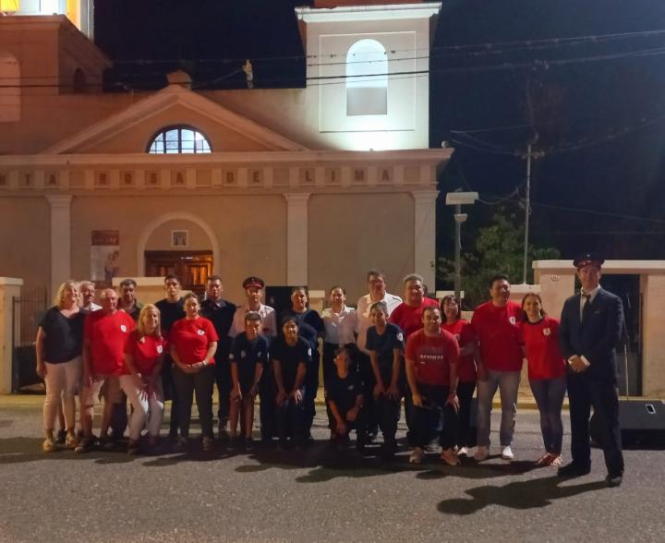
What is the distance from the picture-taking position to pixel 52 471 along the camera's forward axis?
20.3 ft

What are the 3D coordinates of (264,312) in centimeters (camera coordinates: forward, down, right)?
(752, 45, -74)

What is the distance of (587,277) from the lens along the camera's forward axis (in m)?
5.92

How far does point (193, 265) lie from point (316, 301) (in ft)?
20.9

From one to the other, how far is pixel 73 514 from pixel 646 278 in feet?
30.6

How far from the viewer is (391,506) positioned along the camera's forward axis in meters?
5.22

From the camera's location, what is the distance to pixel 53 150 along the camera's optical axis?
1719 cm

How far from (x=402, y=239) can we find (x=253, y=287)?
10112 mm

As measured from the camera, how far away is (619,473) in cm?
574

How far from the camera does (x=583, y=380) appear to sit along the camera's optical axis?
19.5ft

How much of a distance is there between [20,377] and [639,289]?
411 inches

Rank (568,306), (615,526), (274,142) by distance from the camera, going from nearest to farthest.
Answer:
(615,526), (568,306), (274,142)

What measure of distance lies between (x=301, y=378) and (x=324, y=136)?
11515 millimetres

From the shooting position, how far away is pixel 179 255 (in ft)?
57.3

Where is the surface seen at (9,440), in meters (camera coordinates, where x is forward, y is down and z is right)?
(7.56, 1.84, -3.52)

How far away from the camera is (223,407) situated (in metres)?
7.50

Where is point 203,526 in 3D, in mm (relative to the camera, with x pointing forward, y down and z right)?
(4832, 1781, -899)

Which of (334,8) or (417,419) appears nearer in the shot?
(417,419)

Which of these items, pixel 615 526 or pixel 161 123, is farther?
pixel 161 123

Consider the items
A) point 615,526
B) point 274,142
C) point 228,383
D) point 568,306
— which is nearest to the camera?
point 615,526

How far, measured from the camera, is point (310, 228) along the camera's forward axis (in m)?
17.1

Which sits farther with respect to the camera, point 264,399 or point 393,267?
point 393,267

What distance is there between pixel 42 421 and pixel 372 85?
1211cm
